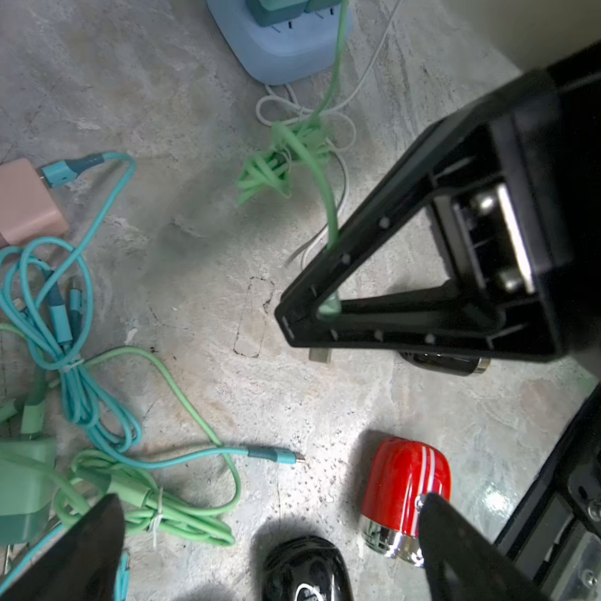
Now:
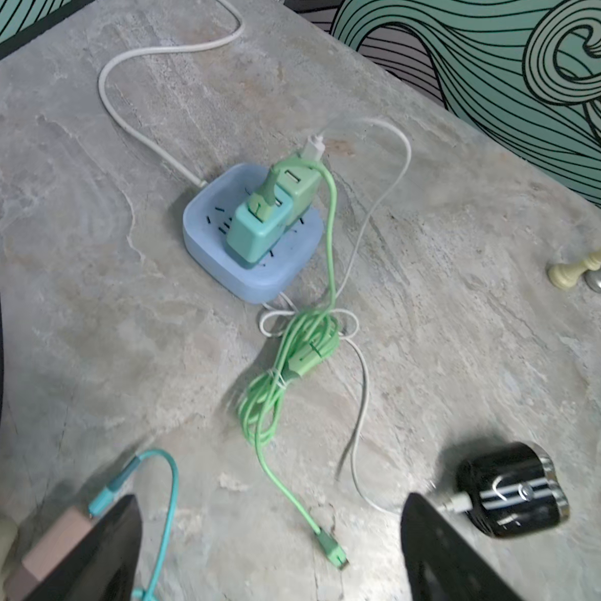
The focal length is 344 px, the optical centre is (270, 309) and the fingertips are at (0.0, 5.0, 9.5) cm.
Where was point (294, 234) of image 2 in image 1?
[319, 19]
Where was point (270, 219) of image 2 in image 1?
out of view
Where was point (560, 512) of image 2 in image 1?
[478, 364]
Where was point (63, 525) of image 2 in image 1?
[12, 164]
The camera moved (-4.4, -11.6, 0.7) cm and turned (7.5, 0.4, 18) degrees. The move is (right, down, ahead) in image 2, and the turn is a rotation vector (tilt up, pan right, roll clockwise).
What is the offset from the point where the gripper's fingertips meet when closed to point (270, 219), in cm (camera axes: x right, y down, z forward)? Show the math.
In image 1: out of view, so can't triangulate
Estimated depth ≈ 22.6 cm
Right of the camera ≈ 0.0 cm
Down from the camera ≈ -5.6 cm
From the fingertips = (right, down, depth) - fingertips = (0.0, -5.6, 22.6) - (0.0, 5.0, 9.5) = (0.0, -10.6, 13.1) cm
Would closing now pinch that exact spot? no
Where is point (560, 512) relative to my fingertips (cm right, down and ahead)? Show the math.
In image 1: (478, 364)
Lens distortion: small
With the camera's turn undone = (478, 364) rotated by (-7.5, -0.4, -18) degrees = (492, 342)
Parallax in y = 342 - 512 = -170 px
Pixels from centre = 342 - 309 = 33 px
Depth = (focal length × move down - pixels from centre × move ahead) / parallax = (344 × (-11.6) - 33 × 0.7) / (-170) = (-3990.4 - 23.1) / (-170) = -4013.5 / (-170) = 23.6 cm
Right of the camera ≈ 20.0 cm
Down from the camera ≈ 13.0 cm
From the fingertips = (right, down, depth) - fingertips = (20.0, 13.0, 23.6) - (0.0, 5.0, 9.5) = (20.0, 8.0, 14.1) cm
Would closing now pinch that exact spot? no
